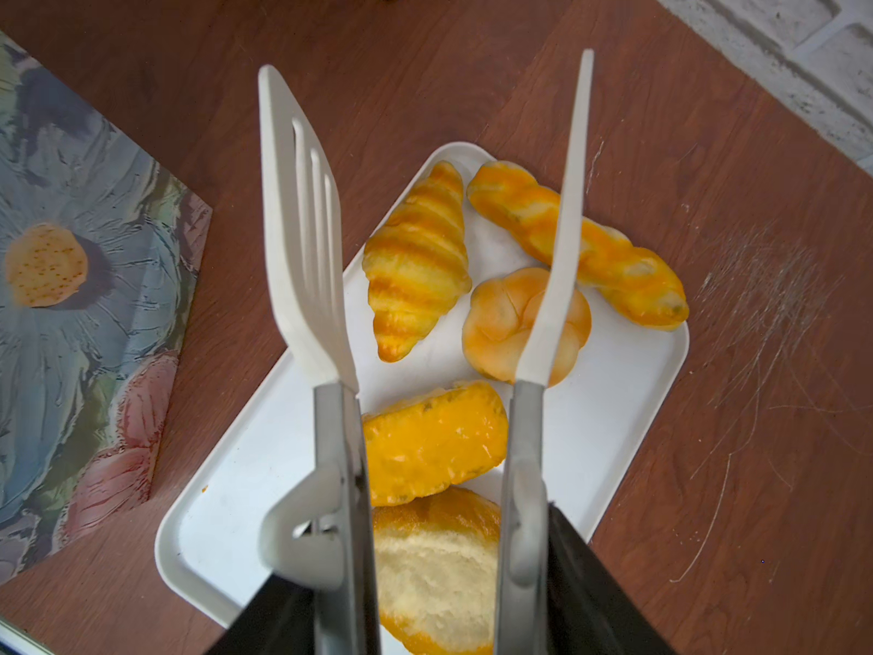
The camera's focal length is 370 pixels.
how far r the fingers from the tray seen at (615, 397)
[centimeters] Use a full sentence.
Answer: Measured from the fingertips, the tray seen at (615, 397) is 26.3cm away.
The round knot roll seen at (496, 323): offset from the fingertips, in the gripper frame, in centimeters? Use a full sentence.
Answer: In the end effector's frame, the offset from the fingertips to the round knot roll seen at (496, 323) is 3.9cm right, 3.5cm down and 18.0cm forward.
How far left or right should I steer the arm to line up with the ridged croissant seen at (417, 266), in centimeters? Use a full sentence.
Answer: To be in line with the ridged croissant seen at (417, 266), the fingertips should slide 1.8cm left.
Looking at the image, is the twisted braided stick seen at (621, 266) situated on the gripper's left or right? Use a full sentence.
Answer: Relative to the gripper, the twisted braided stick seen at (621, 266) is on the right.
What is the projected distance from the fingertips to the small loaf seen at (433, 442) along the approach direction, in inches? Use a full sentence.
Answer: Measured along the approach axis, the fingertips are short of the small loaf seen at (433, 442) by 4.8in.
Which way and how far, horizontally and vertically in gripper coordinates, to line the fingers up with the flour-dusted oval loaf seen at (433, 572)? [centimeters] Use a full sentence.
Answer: To center the flour-dusted oval loaf seen at (433, 572) on the tool axis, the gripper moves 0.6cm left and 14.3cm down.
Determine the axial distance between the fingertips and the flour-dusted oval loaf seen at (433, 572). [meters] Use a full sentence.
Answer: The axial distance from the jaws to the flour-dusted oval loaf seen at (433, 572) is 0.077m.
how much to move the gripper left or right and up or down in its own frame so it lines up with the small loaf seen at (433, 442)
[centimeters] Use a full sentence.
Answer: Aligning the claw with the small loaf seen at (433, 442) in the end effector's frame takes 0.7cm left and 8.8cm down.
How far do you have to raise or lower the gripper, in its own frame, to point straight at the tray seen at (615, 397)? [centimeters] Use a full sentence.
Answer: The up/down offset of the tray seen at (615, 397) from the tool axis, in the gripper frame, is 10.6cm down.
